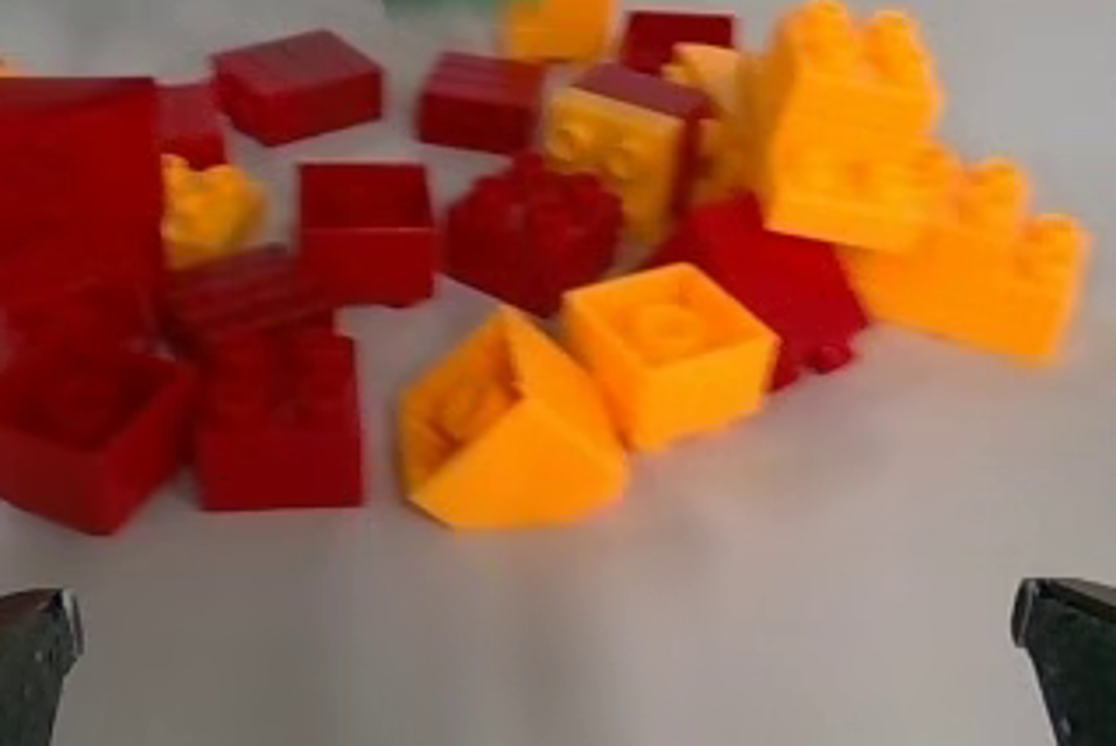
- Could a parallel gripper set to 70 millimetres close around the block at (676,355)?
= yep
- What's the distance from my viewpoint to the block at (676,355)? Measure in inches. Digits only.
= 10.5
